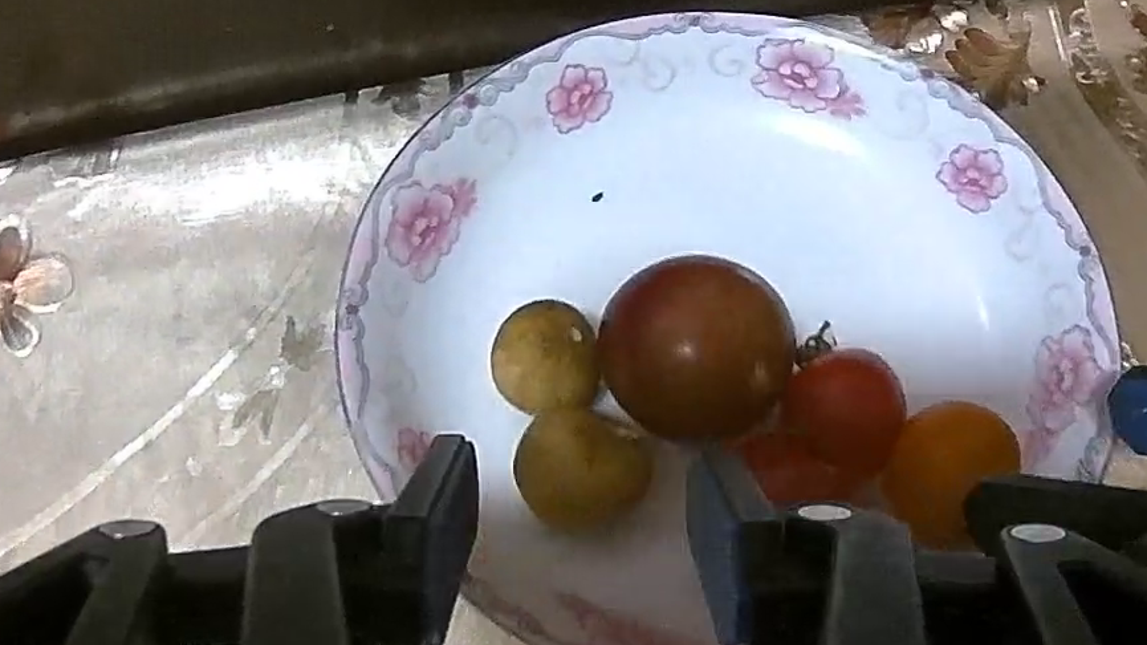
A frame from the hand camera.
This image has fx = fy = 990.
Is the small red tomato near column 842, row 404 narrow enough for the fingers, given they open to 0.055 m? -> yes
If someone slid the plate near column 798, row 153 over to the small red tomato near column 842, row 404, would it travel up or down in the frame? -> down
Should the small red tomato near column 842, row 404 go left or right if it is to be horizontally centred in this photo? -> left
